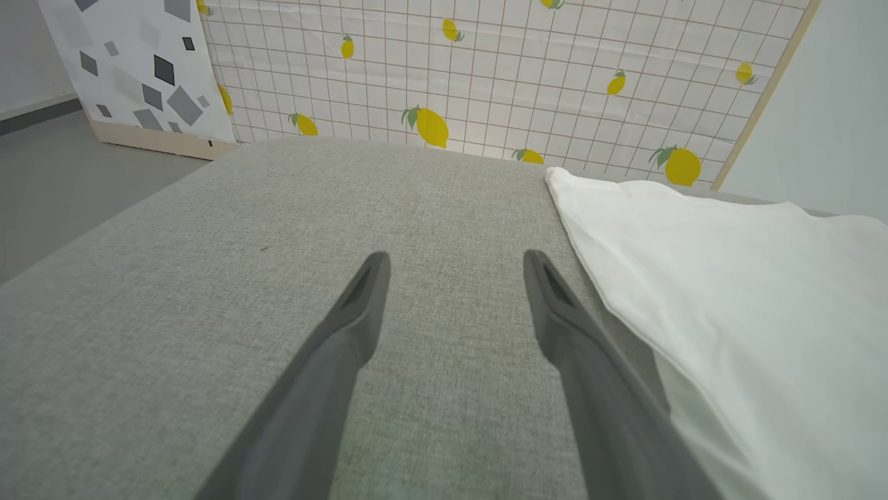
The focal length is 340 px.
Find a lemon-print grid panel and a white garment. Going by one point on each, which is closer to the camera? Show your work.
Lemon-print grid panel: at (485, 70), depth ≈ 73.8 cm
White garment: at (728, 292), depth ≈ 18.3 cm
Depths: 18.3 < 73.8
Closer to the camera: white garment
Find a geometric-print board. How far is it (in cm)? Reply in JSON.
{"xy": [132, 63], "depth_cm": 89.1}
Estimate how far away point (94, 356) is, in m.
0.14
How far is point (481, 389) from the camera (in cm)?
13.6
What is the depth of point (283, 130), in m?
0.92
